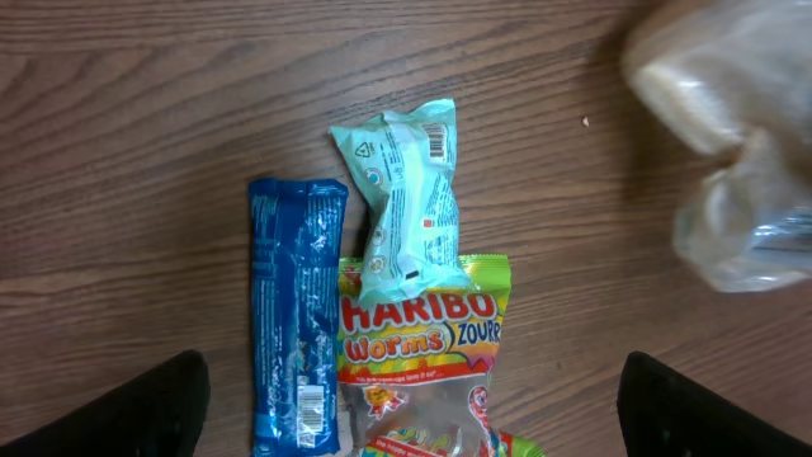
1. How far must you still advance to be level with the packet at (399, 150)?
~0.172 m
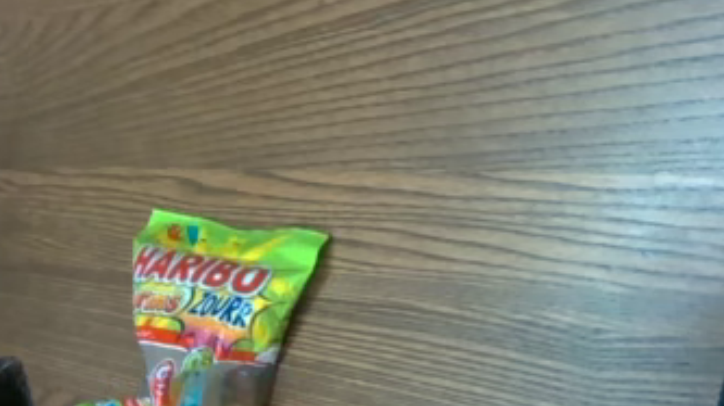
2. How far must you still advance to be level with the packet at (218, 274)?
~0.263 m
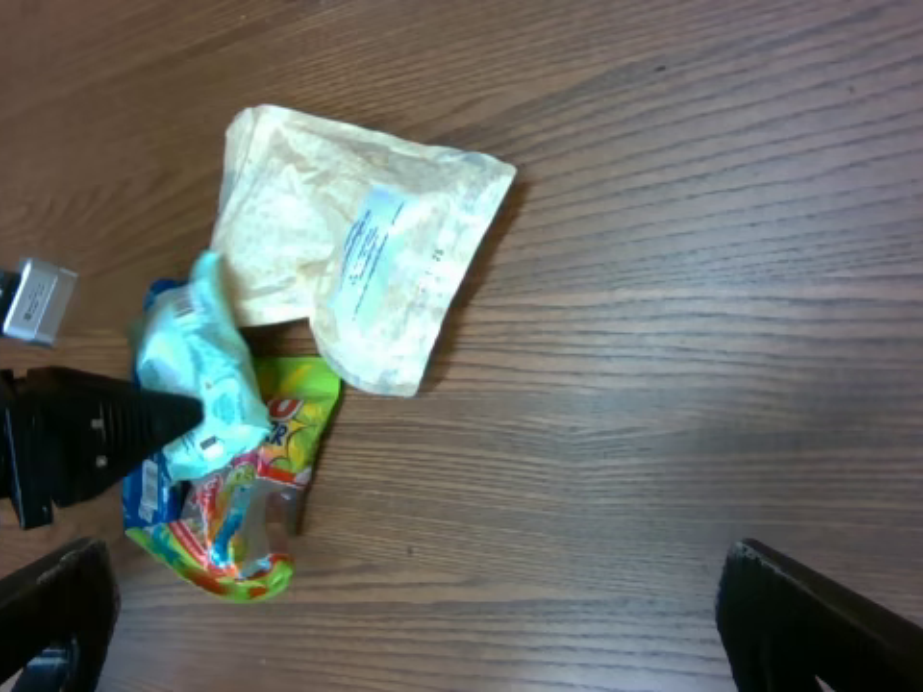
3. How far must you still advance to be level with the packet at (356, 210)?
~0.285 m
